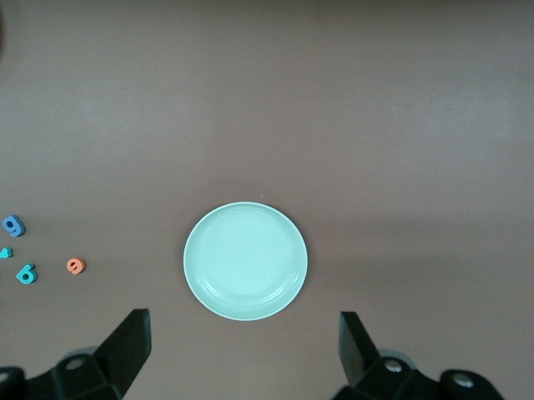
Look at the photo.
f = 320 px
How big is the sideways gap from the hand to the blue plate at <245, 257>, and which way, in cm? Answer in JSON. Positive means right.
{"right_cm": -2.5}
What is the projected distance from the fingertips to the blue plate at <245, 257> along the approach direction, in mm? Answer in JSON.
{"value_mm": 367}
